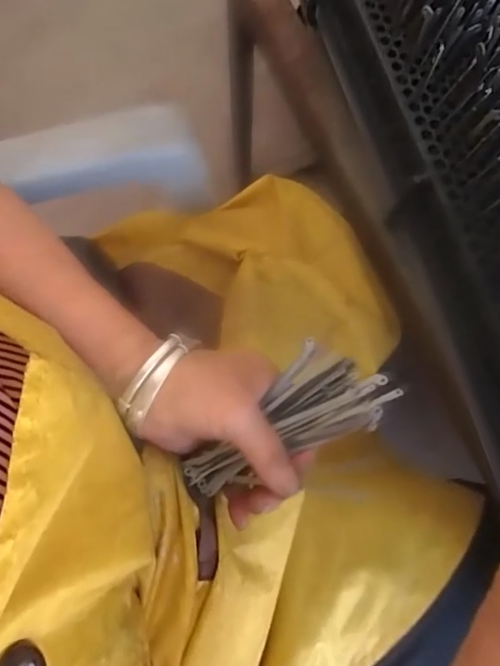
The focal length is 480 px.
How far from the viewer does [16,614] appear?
0.587 ft

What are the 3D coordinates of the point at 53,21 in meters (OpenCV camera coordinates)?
(-0.471, -0.748, 1.034)

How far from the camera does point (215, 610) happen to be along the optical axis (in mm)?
284

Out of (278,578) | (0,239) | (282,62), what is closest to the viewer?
(0,239)

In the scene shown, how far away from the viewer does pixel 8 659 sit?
0.18 m

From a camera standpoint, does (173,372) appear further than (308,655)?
No

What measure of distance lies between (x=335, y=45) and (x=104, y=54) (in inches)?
36.02

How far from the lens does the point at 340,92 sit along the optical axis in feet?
1.39

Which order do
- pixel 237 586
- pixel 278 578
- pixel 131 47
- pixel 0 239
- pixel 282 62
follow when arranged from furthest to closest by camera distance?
pixel 131 47
pixel 282 62
pixel 278 578
pixel 237 586
pixel 0 239

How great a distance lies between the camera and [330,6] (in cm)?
37.8

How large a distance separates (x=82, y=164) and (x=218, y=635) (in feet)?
1.02

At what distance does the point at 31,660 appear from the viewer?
0.18 meters

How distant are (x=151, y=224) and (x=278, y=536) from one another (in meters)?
0.26

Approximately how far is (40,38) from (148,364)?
117.8cm

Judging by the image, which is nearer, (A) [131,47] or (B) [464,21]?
(B) [464,21]

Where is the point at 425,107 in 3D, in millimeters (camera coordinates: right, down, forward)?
(121, -159, 319)

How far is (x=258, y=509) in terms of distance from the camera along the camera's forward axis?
28.3 cm

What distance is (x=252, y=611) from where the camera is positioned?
30.9 centimetres

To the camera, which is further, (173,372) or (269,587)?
(269,587)

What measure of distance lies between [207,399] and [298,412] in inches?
2.40

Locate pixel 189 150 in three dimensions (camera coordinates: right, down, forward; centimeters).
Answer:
(-4.6, -13.9, 34.2)

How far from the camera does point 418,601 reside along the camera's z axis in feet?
1.22

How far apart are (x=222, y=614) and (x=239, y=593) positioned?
0.01m
